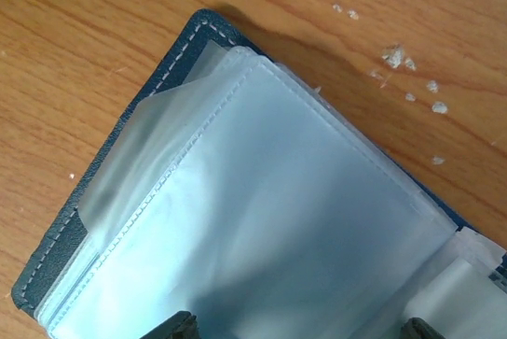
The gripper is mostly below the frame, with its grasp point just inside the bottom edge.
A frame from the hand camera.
How much reach is still needed along the approach axis to get level with the card holder at pixel column 57, row 254? Report lengths in mm. A rough figure will do. Number only.
19
